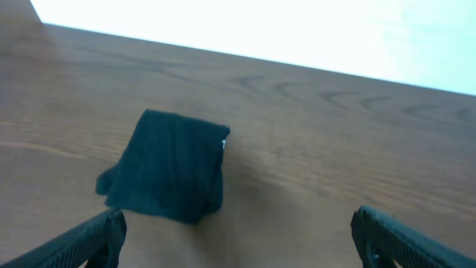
Query: the dark fabric @ (162,182), width
Result: approximately 15.3 cm
